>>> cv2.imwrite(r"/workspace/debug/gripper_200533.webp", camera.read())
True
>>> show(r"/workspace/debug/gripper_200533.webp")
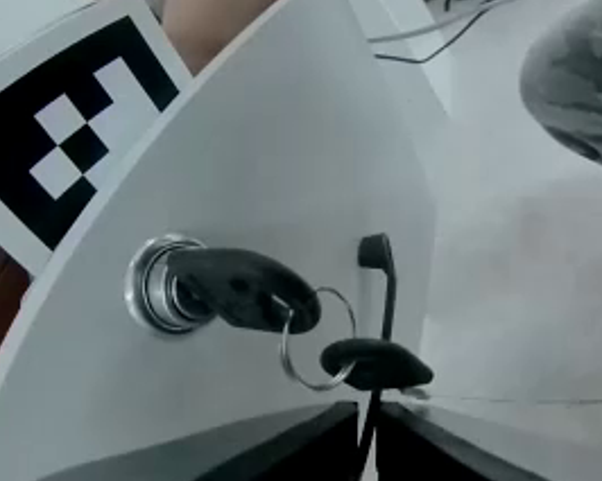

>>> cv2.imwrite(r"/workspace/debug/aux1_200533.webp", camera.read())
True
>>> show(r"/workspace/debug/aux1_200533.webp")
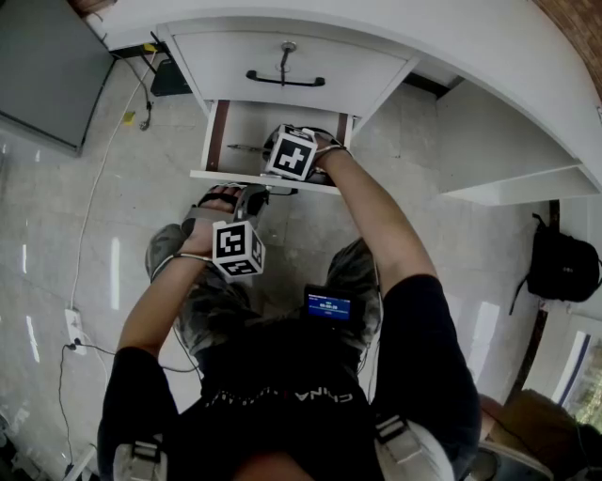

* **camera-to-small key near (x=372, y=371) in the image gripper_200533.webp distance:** 103 mm
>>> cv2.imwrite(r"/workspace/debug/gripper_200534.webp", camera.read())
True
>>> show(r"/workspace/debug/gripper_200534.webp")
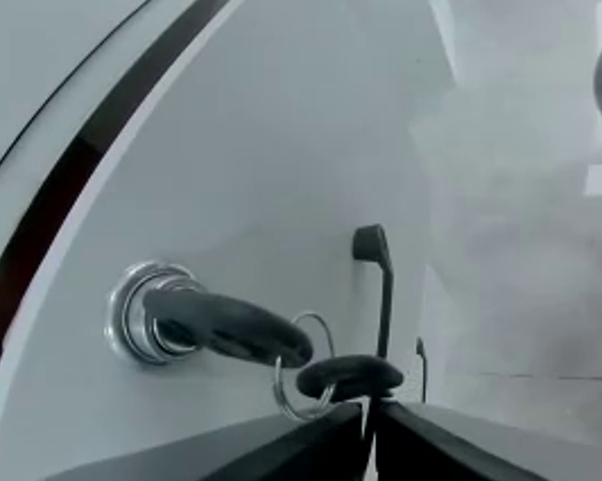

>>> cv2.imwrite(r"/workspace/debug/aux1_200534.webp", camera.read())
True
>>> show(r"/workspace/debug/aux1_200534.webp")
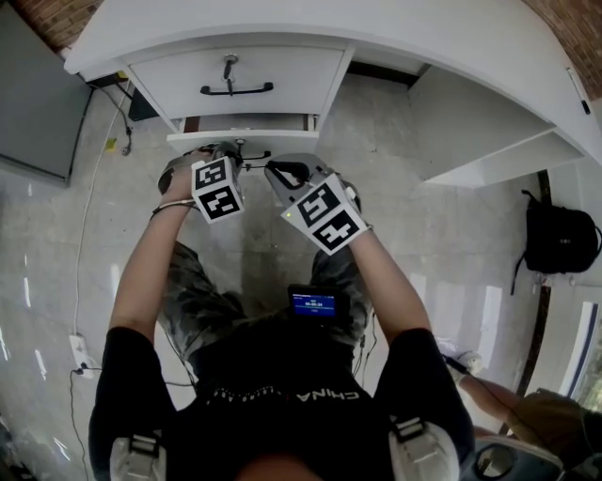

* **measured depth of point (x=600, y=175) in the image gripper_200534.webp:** 410 mm
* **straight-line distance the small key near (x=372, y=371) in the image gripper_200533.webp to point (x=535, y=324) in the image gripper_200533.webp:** 394 mm
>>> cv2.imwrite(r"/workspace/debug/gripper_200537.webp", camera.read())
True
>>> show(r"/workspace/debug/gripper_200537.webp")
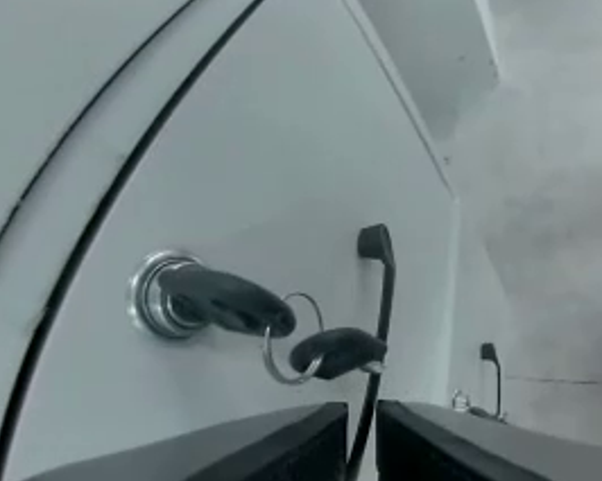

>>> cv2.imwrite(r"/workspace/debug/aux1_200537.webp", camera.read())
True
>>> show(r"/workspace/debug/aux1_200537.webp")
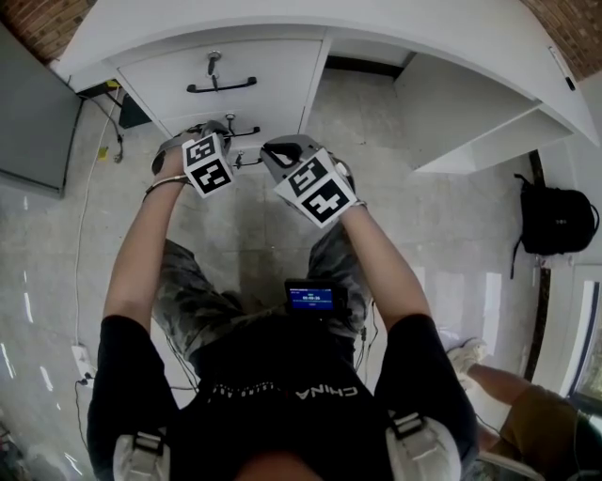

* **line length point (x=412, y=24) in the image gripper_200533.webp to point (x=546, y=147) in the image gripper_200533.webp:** 465 mm
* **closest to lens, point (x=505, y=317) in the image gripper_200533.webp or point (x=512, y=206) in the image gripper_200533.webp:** point (x=505, y=317) in the image gripper_200533.webp
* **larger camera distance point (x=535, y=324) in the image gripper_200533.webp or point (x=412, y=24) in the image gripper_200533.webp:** point (x=412, y=24) in the image gripper_200533.webp
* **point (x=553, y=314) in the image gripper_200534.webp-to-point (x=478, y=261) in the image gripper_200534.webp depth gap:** 103 mm
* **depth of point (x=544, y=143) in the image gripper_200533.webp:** 507 mm
